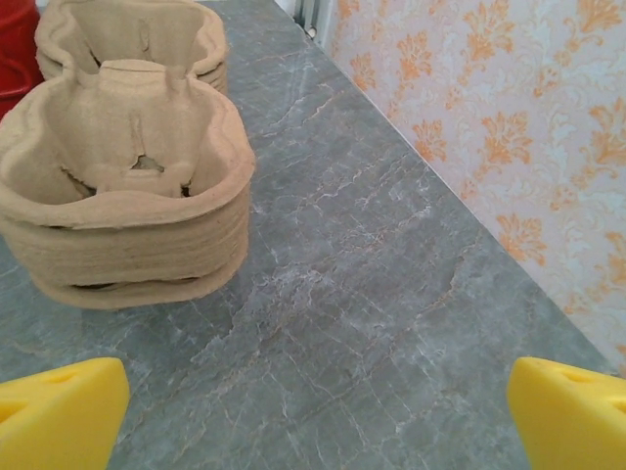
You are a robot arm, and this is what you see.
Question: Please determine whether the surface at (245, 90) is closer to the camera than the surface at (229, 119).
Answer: nope

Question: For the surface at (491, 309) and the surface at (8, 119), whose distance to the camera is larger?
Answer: surface at (491, 309)

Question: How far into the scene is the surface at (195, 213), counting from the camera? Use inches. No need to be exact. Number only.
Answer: 6

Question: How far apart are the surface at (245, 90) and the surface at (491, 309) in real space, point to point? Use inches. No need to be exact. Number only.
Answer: 11

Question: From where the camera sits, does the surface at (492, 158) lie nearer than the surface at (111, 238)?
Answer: nope

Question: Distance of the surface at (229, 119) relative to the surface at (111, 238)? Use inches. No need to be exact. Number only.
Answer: 3

